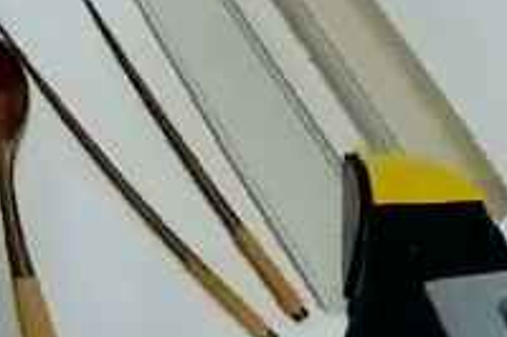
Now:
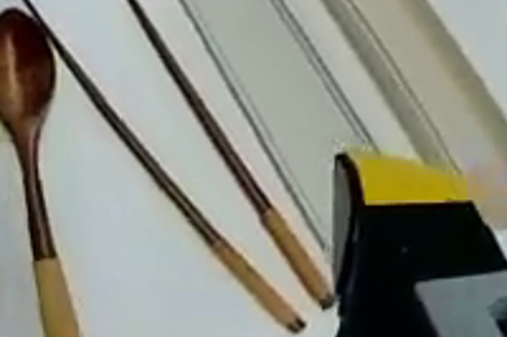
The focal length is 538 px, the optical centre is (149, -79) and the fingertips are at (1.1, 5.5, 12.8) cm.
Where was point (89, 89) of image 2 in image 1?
[63, 113]
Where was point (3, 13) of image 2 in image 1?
out of view
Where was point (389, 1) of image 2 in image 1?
[355, 24]
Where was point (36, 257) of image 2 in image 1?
[15, 275]
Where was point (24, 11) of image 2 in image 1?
out of view
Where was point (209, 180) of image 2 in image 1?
[181, 200]
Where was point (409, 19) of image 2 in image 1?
[375, 41]
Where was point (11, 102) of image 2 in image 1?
out of view
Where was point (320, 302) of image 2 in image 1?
[293, 316]
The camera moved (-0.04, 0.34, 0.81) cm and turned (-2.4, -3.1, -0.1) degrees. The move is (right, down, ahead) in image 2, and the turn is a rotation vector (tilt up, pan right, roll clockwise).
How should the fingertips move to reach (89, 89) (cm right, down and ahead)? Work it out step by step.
Same point in image 1: (63, 113)
Lens distortion: too large to triangulate
Depth by eye ≈ 26.9 cm
Right of the camera ≈ -3.1 cm
Down from the camera ≈ 8.8 cm
From the fingertips = (right, down, depth) - fingertips = (-3.1, 8.8, 26.9) - (1.1, 5.5, 12.8) = (-4.2, 3.3, 14.1) cm
Between the fingers? no
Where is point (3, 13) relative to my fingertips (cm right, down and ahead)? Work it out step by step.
Same point in image 1: out of view, so can't triangulate
Depth by eye ≈ 27.6 cm
Right of the camera ≈ -7.8 cm
Down from the camera ≈ 5.0 cm
From the fingertips = (right, down, depth) - fingertips = (-7.8, 5.0, 27.6) - (1.1, 5.5, 12.8) = (-8.9, -0.5, 14.8) cm
Between the fingers? no
